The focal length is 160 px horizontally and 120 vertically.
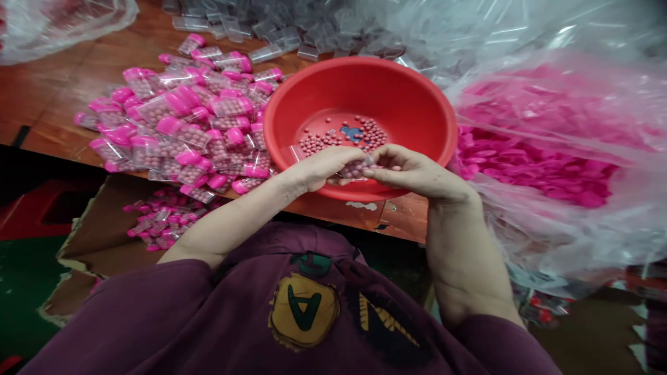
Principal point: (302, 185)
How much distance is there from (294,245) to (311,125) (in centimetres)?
35.9

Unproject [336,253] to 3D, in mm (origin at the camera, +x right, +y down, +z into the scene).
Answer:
(72, 193, 350)

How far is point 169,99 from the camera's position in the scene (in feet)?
0.820

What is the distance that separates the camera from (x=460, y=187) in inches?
8.08

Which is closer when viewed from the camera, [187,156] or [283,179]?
[283,179]

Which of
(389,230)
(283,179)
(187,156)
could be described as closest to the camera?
(283,179)

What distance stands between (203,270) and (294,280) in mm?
116

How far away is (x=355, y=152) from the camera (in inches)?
8.47

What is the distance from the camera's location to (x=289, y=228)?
414 millimetres

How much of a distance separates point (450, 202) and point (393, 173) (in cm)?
9.2

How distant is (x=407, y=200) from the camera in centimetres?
39.4

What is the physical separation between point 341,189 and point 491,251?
22.3cm

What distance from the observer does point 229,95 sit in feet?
1.032

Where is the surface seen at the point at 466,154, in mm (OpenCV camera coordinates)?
(375, -91, 377)

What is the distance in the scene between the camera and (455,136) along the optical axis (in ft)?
0.951

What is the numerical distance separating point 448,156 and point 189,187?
501mm

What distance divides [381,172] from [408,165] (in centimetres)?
3.6

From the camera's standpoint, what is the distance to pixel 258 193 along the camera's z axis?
0.226 metres

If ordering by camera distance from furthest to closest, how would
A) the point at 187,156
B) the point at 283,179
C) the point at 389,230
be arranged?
the point at 389,230 → the point at 187,156 → the point at 283,179

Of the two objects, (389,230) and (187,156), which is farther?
(389,230)

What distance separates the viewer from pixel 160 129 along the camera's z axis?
9.78 inches

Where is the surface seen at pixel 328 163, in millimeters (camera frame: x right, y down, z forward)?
(32, -34, 201)
